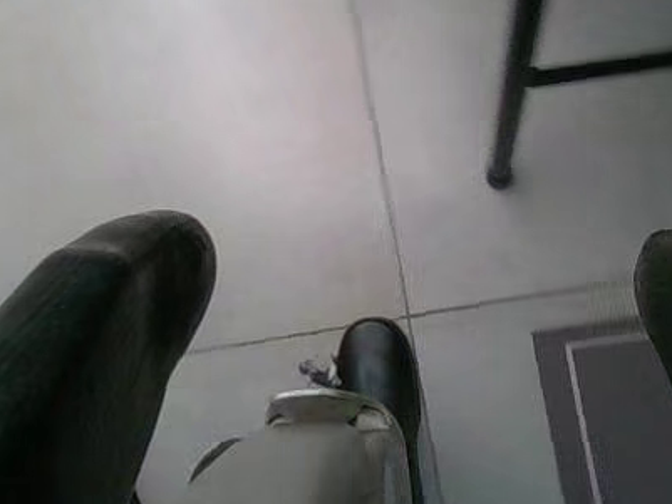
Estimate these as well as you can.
1. Point (139, 315) vs point (387, 188), which is nearer the lens? Use a full sentence.
The nearer to the camera, of point (139, 315) and point (387, 188), is point (139, 315).
2. Quick one: how much further out is point (490, 354) than point (138, 424)? Use a full sentence.
Relative to the camera, point (490, 354) is deeper than point (138, 424) by 53.6 cm.
3. Compute the depth of point (341, 139) in camera coordinates. Use a full sentence.
The range from the camera to point (341, 139) is 63.2 cm.
4. Give the depth of point (657, 285) relative to the camera. Use a full sentence.
Point (657, 285) lies at roughly 9.7 cm from the camera.
5. If I'm looking through this camera, how far away is point (522, 0)? Use a full sentence.
The distance from the camera to point (522, 0) is 35.3 cm.
6. Distance of point (387, 188) relative to point (341, 139)? Use a full sentence.
The vector from point (341, 139) to point (387, 188) has a length of 6.4 cm.
